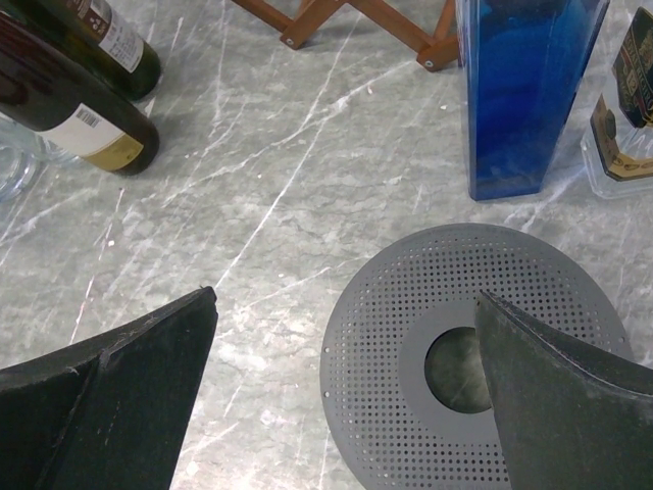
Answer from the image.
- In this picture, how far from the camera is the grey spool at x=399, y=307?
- 30.7 cm
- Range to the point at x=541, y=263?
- 28.4 cm
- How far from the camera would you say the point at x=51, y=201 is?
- 53.2 cm
